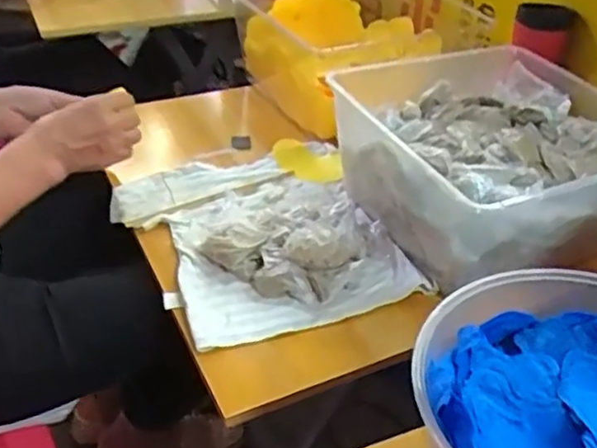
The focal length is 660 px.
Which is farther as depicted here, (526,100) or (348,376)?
(526,100)

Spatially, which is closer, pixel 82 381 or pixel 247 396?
pixel 247 396

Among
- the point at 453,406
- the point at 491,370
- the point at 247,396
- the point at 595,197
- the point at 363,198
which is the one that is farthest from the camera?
the point at 363,198

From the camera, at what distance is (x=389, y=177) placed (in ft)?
2.41

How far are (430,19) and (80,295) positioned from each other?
0.78 m

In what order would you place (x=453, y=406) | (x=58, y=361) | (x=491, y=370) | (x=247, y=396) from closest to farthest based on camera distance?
(x=453, y=406) < (x=491, y=370) < (x=247, y=396) < (x=58, y=361)

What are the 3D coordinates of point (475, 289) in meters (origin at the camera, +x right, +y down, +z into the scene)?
(0.128, 0.047, 0.466)

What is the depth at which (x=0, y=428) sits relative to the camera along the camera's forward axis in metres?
0.73

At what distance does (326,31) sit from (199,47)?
1.192 feet

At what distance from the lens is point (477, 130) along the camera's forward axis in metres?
0.77

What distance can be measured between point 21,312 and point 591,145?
66.1 centimetres

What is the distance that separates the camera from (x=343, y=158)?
825mm

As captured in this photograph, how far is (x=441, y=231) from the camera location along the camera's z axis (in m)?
0.64

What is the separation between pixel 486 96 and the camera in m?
0.86

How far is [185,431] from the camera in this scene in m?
1.01

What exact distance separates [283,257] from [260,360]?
0.379 ft

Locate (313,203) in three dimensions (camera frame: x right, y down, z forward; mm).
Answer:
(19, -24, 793)

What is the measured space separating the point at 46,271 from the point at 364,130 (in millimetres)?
407

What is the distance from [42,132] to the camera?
28.72 inches

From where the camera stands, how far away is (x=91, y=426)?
42.14 inches

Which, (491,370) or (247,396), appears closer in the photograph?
(491,370)

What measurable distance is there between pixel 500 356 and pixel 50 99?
0.63 metres

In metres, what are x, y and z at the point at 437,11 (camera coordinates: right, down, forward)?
(0.245, -0.370, 1.165)
